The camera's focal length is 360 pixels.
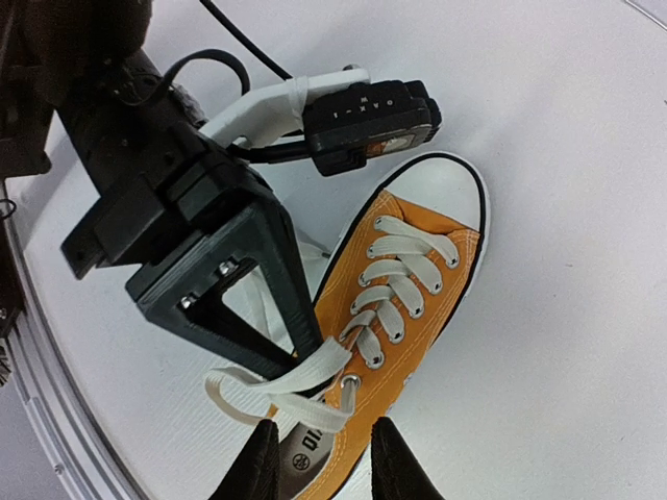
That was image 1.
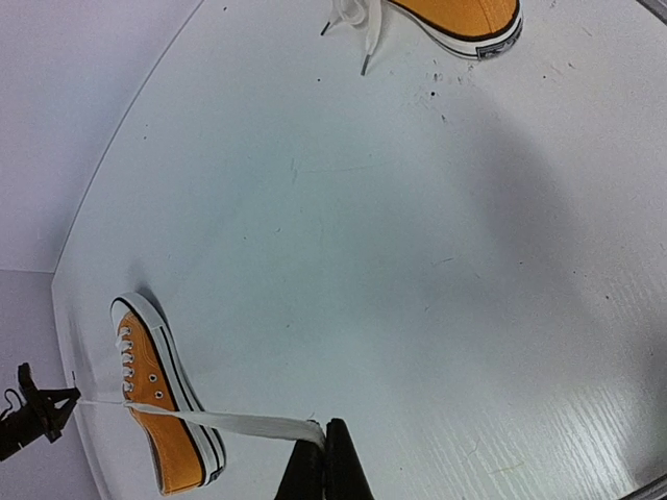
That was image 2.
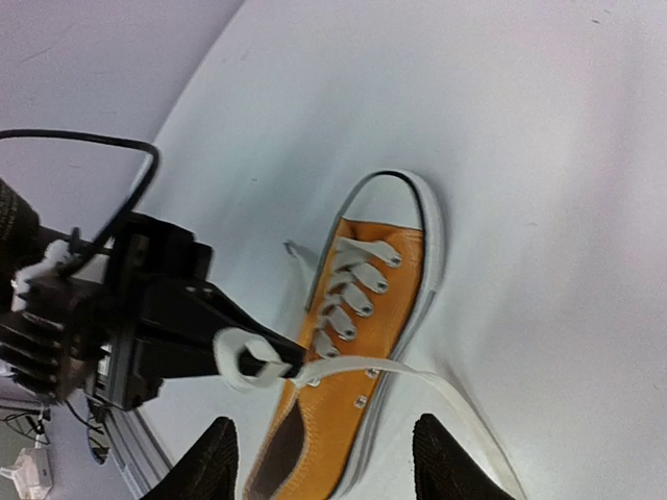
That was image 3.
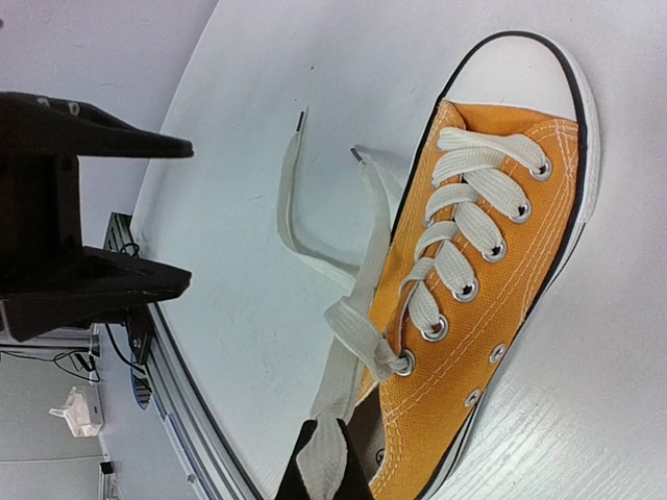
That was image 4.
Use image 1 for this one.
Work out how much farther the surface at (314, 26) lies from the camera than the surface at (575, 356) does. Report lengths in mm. 117
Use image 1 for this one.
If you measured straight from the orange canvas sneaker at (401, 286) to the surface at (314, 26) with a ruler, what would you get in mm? 278
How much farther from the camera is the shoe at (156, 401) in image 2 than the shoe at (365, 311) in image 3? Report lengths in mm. 106
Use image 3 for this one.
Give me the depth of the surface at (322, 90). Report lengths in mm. 363
